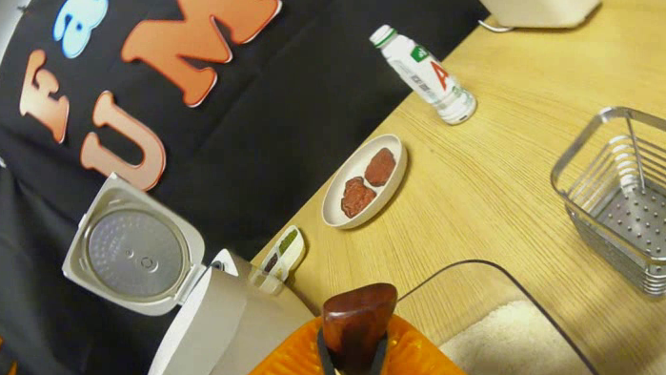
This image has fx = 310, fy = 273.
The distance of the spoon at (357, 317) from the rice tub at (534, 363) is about 16.1 cm.
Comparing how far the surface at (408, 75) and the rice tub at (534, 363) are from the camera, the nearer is the rice tub at (534, 363).
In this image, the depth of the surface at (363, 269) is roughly 41.3 cm.
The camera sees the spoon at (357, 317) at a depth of 10.4 cm.
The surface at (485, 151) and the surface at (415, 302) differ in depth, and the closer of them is the surface at (415, 302).
